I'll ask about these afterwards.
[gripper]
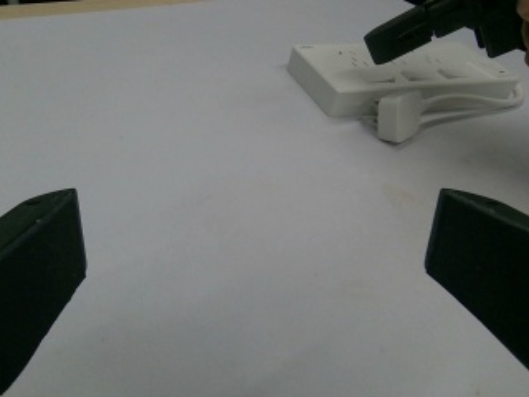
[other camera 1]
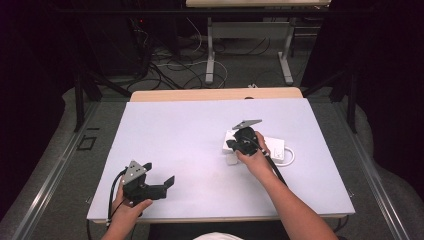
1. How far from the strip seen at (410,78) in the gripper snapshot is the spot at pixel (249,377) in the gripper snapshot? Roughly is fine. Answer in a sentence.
They're about 29 cm apart.
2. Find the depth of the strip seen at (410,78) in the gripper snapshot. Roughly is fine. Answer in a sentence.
It's roughly 33 cm from the lens.
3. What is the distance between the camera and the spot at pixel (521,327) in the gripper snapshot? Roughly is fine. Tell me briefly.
Roughly 8 cm from the viewpoint.
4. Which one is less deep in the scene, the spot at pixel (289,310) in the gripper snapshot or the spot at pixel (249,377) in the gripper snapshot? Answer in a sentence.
The nearer one is the spot at pixel (249,377) in the gripper snapshot.
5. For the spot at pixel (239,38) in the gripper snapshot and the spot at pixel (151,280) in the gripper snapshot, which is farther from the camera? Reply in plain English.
The spot at pixel (239,38) in the gripper snapshot, I'd say.
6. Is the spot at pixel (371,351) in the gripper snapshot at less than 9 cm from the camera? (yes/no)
No.
